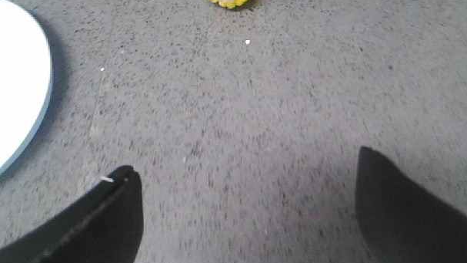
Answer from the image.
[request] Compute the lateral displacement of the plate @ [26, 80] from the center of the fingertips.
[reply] For the plate: 7.1 inches to the left.
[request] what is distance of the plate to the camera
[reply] About 12.3 inches.
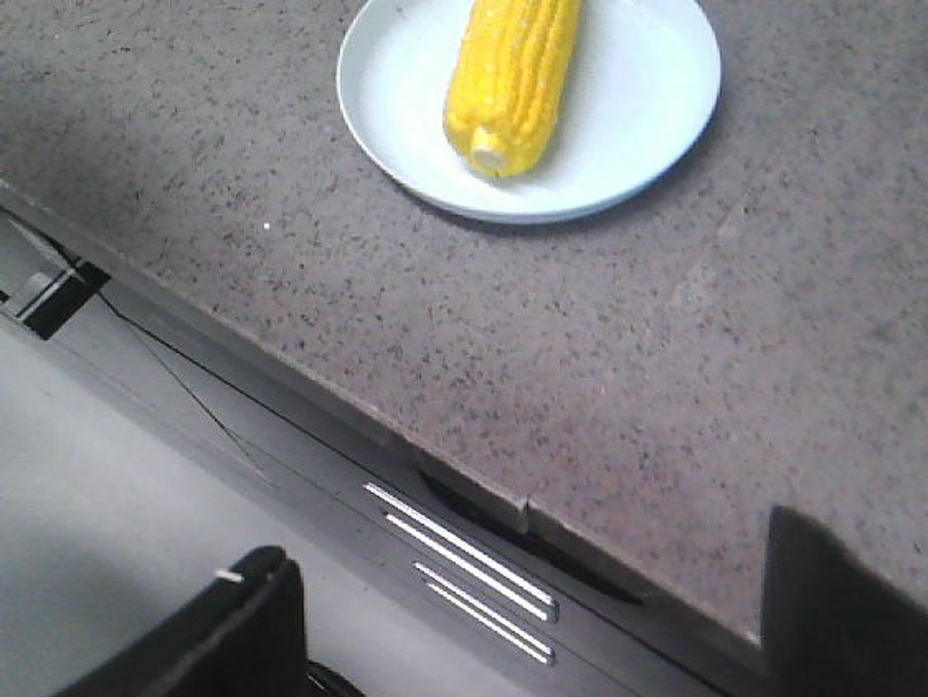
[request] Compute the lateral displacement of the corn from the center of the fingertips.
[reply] For the corn: 0.5 inches to the left.
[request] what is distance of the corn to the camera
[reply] About 13.7 inches.
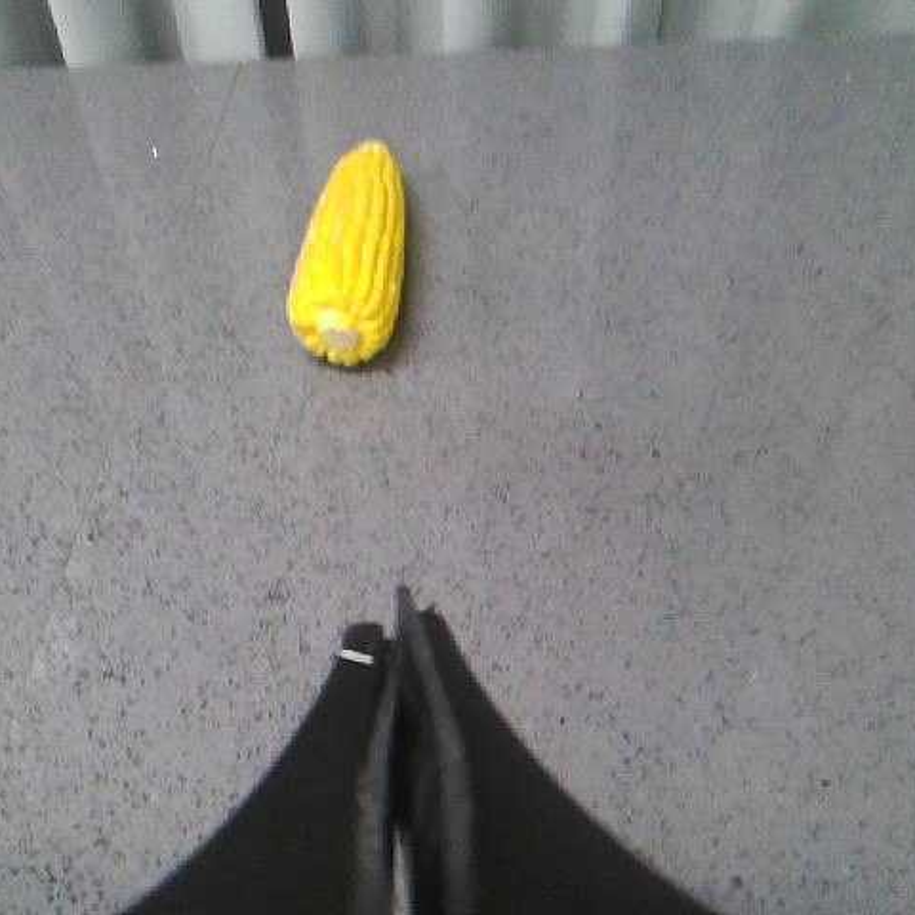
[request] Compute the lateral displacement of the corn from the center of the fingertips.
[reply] For the corn: 0.9 inches to the left.
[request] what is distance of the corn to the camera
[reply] About 16.5 inches.
